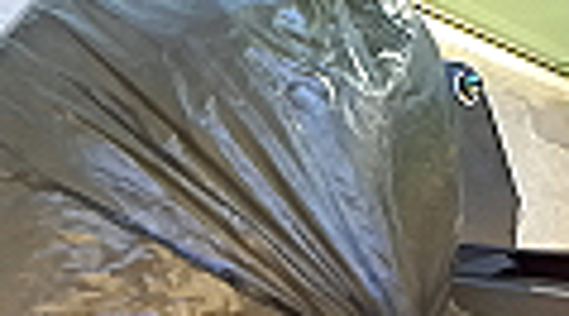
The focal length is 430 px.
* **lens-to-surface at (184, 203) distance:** 13.3 cm
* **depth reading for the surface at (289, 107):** 13.9 cm
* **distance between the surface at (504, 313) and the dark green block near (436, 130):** not visible
